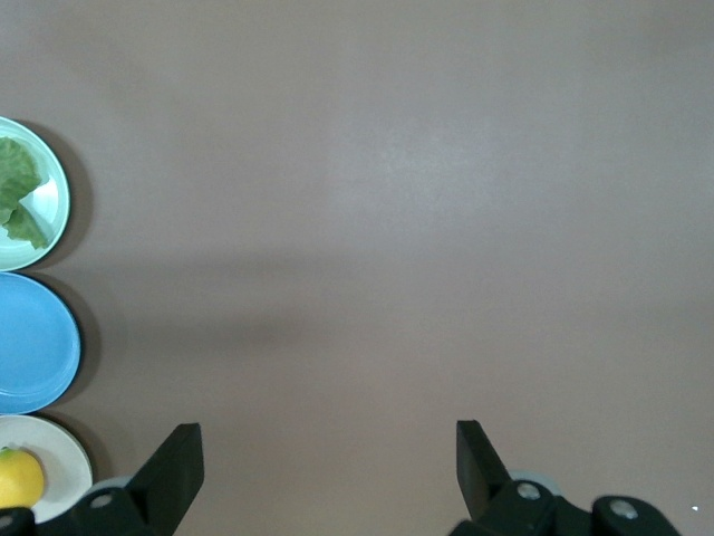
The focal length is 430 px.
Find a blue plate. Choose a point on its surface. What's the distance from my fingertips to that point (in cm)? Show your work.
Where the fingertips would meet: at (331, 427), depth ≈ 16.4 cm
Blue plate: at (40, 346), depth ≈ 58.5 cm
Forward = object depth − fingertip depth = 58.5 − 16.4 = 42.1 cm
Right of the fingertips ≈ -42.6 cm
Down from the fingertips ≈ 4.5 cm
Straight-line distance = √(forward² + right² + down²) = √(42.1² + (-42.6)² + 4.5²) = 60.1 cm
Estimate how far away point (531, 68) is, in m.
0.571
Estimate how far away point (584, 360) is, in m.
0.631
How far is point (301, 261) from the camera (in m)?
0.597
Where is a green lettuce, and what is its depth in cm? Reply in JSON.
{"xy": [20, 179], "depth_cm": 55.0}
